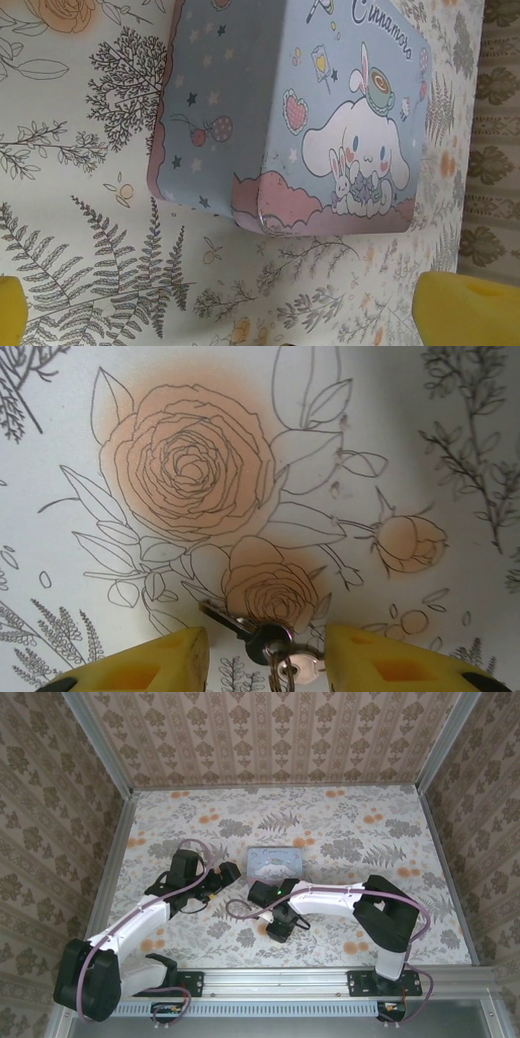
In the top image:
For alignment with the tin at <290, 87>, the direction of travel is right.
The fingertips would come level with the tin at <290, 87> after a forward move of 8.0 centimetres.
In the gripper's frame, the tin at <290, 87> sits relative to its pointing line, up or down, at 2.5 centimetres up.
